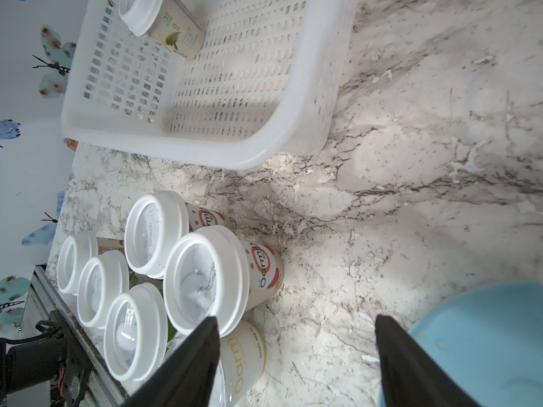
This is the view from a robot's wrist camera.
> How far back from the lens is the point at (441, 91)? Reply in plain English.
The range from the camera to the point at (441, 91) is 153 mm.
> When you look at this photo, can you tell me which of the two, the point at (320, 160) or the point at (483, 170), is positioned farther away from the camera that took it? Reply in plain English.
Of the point at (320, 160) and the point at (483, 170), the camera is farther from the point at (320, 160).
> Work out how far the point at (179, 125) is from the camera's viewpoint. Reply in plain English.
In camera coordinates, the point at (179, 125) has a depth of 337 mm.
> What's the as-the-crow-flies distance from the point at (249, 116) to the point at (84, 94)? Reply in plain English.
Measured point to point, the point at (249, 116) and the point at (84, 94) are 205 mm apart.
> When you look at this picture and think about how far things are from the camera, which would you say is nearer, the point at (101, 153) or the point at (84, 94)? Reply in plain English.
Weighing the point at (101, 153) against the point at (84, 94) for camera distance, the nearer is the point at (84, 94).
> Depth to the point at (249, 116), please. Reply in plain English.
From the look of it, the point at (249, 116) is 259 mm from the camera.
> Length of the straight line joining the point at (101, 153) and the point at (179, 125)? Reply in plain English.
Between the point at (101, 153) and the point at (179, 125), the distance is 272 mm.
